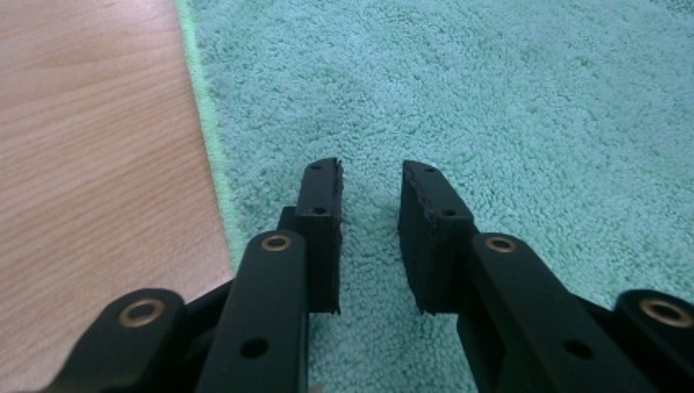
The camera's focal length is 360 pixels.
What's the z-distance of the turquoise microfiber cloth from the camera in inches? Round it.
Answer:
about 5 inches
